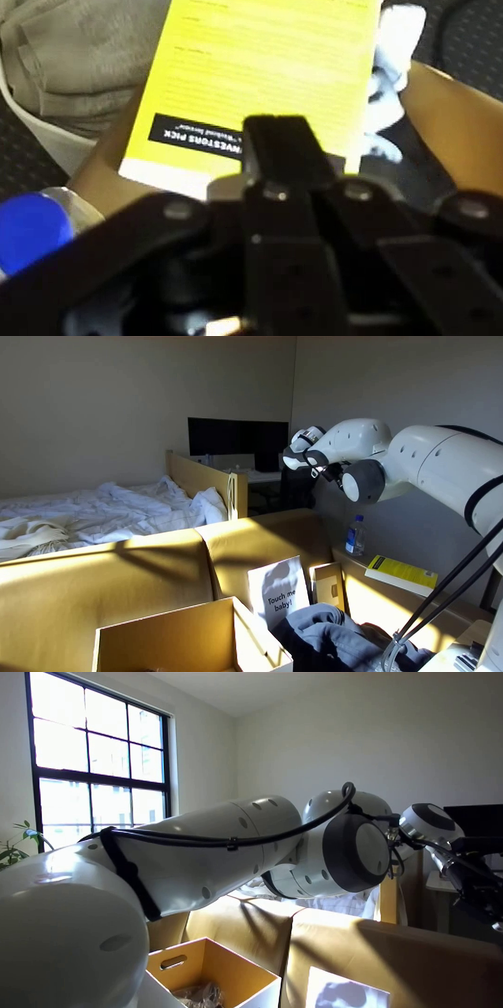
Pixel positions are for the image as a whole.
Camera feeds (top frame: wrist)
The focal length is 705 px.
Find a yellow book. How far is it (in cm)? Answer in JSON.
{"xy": [271, 31], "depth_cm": 46.5}
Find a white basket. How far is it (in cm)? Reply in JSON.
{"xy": [0, 40], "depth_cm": 93.3}
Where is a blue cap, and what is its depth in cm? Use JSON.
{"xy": [30, 232], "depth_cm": 24.7}
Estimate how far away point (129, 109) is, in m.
0.478
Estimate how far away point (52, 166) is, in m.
1.194
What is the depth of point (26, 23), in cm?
94.0
